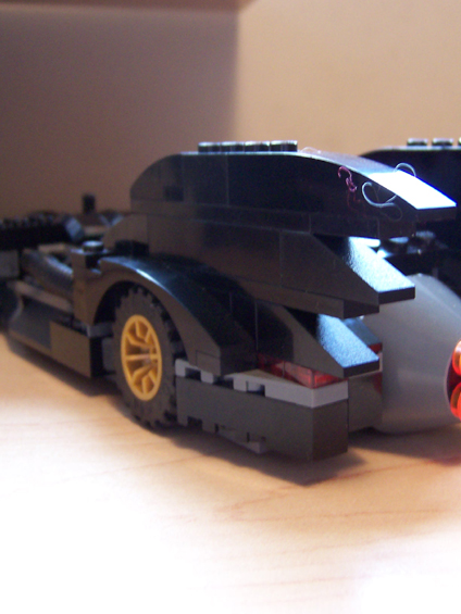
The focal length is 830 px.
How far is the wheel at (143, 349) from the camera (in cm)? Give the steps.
Edges: (148, 291), (148, 426)
True size ≈ 2.9 cm
Apparent size = 426 − 291 = 135 px
Distance from the camera = focal length × true size ÷ apparent size = 830 × 2.9 ÷ 135 = 17.8 cm
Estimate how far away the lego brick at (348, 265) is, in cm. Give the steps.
Edges: (282, 257), (414, 284)
True size ≈ 2.2 cm
Apparent size = √((414 − 282)² + (284 − 257)²) = 135 px
Distance from the camera = focal length × true size ÷ apparent size = 830 × 2.2 ÷ 135 = 13.5 cm
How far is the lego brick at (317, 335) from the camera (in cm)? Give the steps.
Edges: (258, 324), (378, 360)
True size ≈ 2.1 cm
Apparent size = √((378 − 258)² + (360 − 324)²) = 125 px
Distance from the camera = focal length × true size ÷ apparent size = 830 × 2.1 ÷ 125 = 13.9 cm
